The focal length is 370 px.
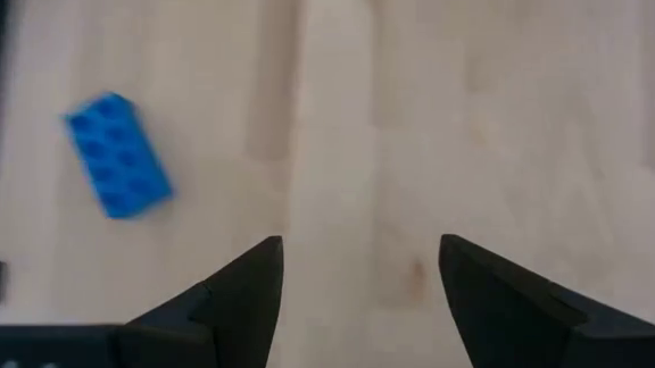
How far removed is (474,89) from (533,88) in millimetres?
31

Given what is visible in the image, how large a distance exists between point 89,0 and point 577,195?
1.002ft

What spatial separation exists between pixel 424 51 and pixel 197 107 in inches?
5.24

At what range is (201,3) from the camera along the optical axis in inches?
8.70

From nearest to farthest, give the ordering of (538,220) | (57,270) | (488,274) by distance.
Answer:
(488,274) < (538,220) < (57,270)

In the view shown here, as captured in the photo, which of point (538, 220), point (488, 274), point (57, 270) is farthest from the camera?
point (57, 270)

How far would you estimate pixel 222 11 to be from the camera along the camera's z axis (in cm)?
21.9

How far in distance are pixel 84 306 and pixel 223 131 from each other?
127mm

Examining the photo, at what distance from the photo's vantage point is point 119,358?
0.036 meters

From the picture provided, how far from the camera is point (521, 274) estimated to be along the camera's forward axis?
78 millimetres

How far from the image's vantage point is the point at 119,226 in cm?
20.9

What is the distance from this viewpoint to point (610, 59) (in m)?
0.196

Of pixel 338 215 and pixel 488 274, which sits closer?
pixel 488 274

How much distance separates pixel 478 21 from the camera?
0.672 feet

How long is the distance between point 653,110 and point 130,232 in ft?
0.950

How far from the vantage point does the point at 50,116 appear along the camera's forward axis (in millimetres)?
221

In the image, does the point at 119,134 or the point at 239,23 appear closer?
the point at 119,134

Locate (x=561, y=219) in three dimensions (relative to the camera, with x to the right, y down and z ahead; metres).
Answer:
(0.120, 0.018, 0.188)

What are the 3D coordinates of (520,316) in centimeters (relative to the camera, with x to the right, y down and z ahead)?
(3.6, 2.5, 6.9)

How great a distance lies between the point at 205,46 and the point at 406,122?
0.126 metres

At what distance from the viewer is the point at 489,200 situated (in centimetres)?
19.3

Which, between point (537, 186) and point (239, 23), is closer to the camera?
point (537, 186)

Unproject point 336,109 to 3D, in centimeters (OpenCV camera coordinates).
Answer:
(0.5, -4.1, 20.6)
